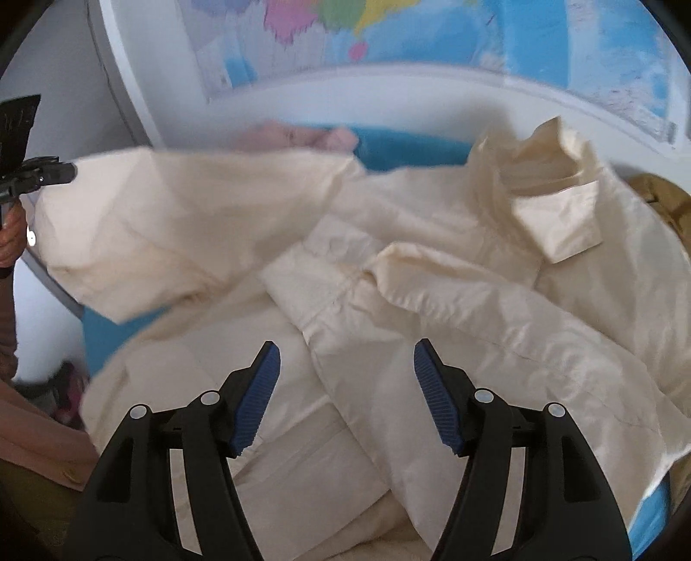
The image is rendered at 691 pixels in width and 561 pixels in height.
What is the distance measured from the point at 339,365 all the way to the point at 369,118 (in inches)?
13.41

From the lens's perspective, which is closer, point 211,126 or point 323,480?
point 323,480

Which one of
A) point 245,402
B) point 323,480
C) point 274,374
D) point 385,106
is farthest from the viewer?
point 385,106

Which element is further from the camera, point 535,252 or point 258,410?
point 535,252

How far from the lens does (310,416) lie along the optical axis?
0.164 metres

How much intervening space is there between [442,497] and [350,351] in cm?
12.0

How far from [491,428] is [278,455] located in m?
0.146

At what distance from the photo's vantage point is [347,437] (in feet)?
0.499

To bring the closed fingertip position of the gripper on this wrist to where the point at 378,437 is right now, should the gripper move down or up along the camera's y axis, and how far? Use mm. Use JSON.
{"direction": "down", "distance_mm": 61}

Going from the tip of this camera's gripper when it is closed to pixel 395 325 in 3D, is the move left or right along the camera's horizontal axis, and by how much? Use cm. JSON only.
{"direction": "right", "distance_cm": 3.7}

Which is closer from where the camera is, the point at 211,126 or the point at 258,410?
the point at 258,410

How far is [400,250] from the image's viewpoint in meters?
0.208

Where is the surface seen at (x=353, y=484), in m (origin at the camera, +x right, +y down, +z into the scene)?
(0.005, 0.128, 0.129)

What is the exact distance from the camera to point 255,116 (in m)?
0.469

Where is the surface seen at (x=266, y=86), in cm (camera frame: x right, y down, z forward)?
(-14.9, -36.8, 39.4)

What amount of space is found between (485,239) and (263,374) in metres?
0.213

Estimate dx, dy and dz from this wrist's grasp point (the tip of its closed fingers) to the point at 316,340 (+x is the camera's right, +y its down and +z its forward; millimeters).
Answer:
(-22, 9, 63)

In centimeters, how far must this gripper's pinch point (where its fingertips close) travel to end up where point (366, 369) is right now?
5.4

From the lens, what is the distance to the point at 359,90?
1.033 ft

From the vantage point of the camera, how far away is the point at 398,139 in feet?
1.110

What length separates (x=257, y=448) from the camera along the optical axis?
15.1 cm

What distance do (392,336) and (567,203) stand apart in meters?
0.182

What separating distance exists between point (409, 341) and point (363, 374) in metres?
0.041

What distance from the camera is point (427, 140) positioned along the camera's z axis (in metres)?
0.312

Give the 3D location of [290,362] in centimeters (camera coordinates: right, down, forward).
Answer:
(-4.0, 6.2, 18.9)

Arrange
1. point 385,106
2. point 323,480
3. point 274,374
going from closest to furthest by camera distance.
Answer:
point 274,374 < point 323,480 < point 385,106

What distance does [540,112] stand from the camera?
191mm
